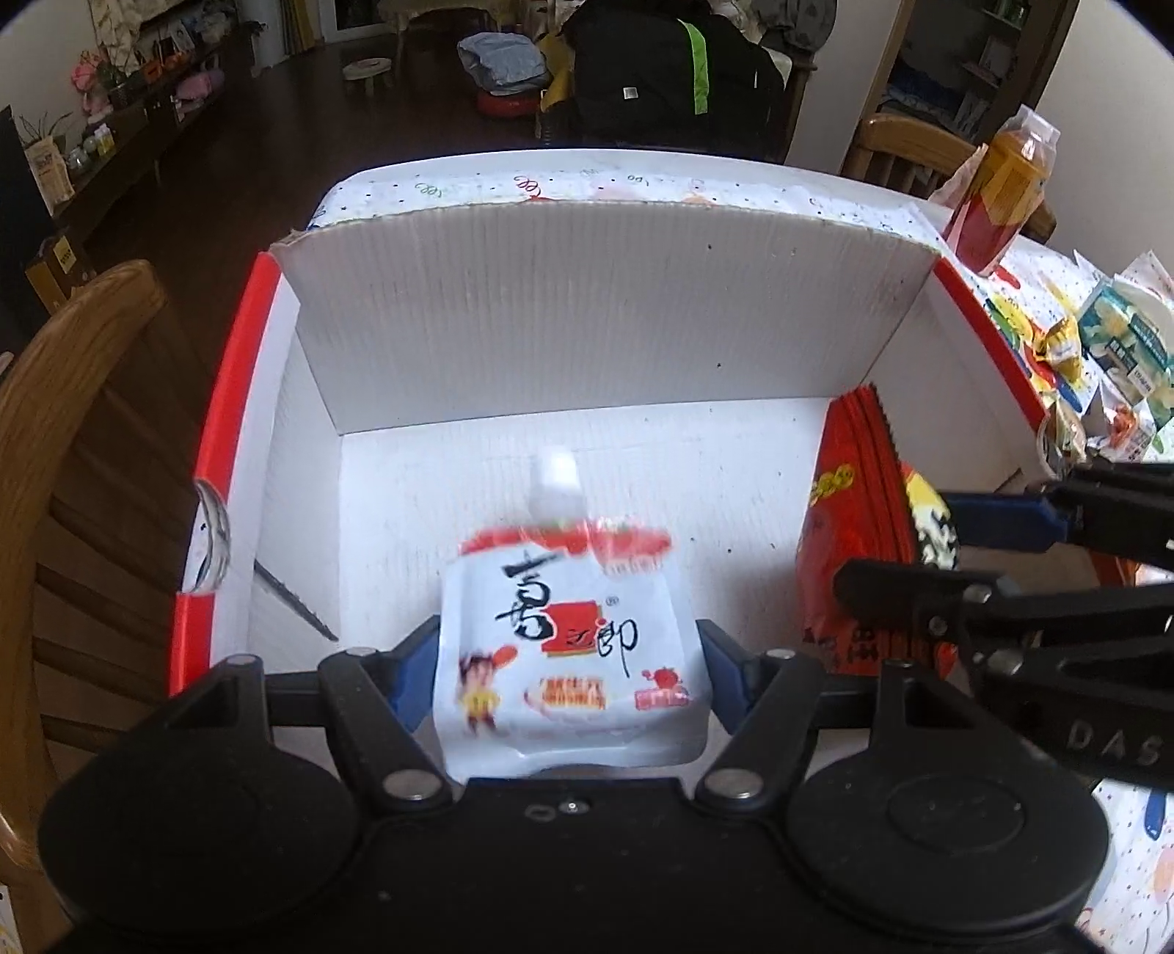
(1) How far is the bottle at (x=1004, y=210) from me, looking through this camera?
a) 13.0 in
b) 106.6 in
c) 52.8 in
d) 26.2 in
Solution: a) 13.0 in
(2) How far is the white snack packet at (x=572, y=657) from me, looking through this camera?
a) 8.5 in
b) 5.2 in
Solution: b) 5.2 in
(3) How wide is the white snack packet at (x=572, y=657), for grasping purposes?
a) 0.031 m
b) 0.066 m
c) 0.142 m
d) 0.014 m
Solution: b) 0.066 m
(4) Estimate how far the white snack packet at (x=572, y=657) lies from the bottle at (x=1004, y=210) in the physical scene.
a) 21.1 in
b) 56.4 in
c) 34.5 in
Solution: a) 21.1 in
